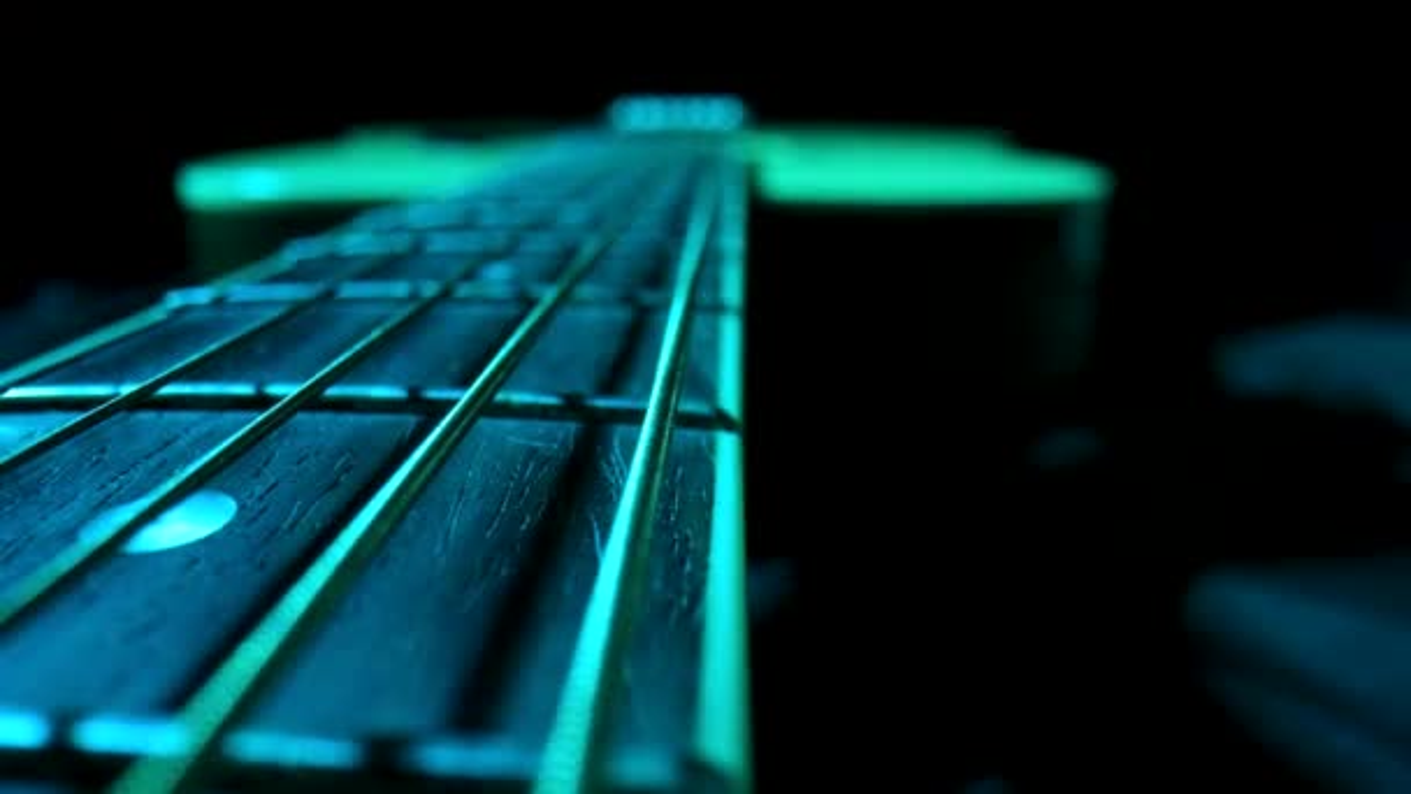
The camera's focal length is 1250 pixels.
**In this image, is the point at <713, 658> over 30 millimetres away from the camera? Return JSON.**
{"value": true}

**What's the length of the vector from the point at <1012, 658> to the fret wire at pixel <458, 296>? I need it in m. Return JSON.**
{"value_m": 0.088}

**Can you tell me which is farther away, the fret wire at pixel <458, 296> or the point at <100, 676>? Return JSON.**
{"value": "fret wire at pixel <458, 296>"}

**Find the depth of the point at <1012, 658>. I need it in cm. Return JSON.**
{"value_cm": 15.6}

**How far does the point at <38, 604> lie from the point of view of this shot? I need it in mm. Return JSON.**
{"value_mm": 58}

